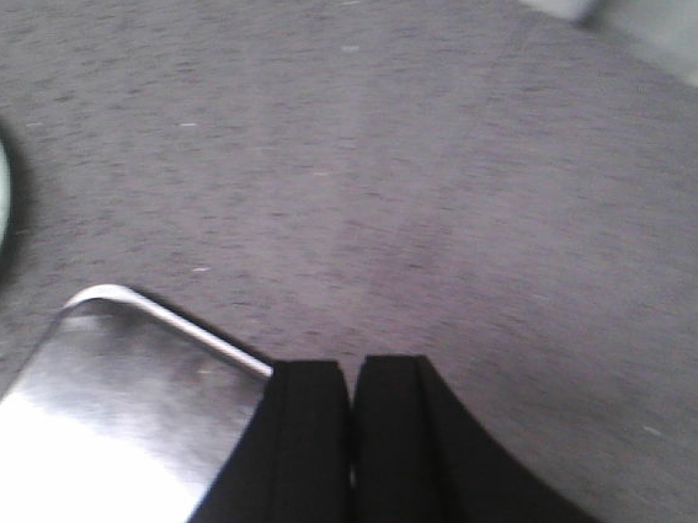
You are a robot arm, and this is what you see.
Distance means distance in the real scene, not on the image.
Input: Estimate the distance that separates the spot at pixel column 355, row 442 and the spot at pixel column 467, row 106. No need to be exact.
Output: 14 inches
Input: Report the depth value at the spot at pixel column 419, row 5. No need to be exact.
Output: 17 inches
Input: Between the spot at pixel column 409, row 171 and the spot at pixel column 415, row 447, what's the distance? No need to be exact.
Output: 12 inches
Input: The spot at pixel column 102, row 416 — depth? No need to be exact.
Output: 12 inches
